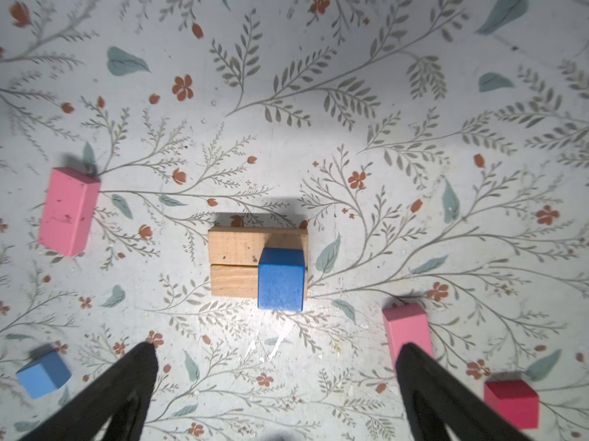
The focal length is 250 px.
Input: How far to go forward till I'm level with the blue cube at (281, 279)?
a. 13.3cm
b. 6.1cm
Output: b
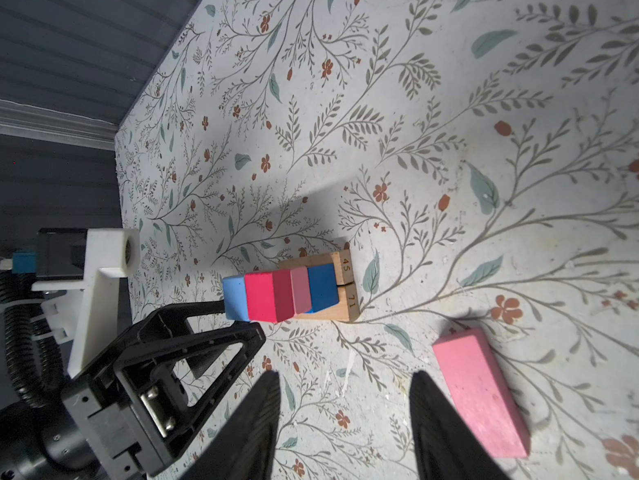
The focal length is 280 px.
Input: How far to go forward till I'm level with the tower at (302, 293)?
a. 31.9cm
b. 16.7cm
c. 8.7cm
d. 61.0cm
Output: c
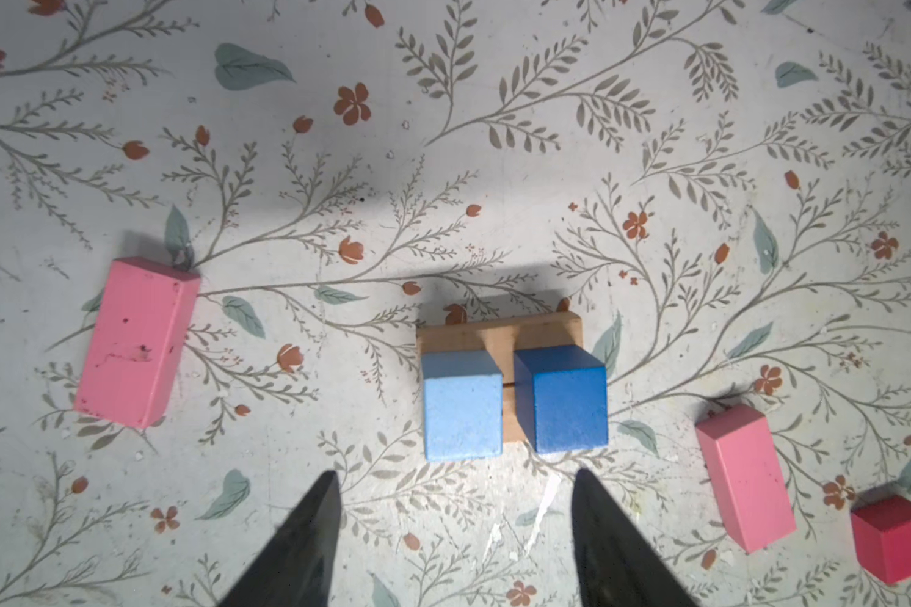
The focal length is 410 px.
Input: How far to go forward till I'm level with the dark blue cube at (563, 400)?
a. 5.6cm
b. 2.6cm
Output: a
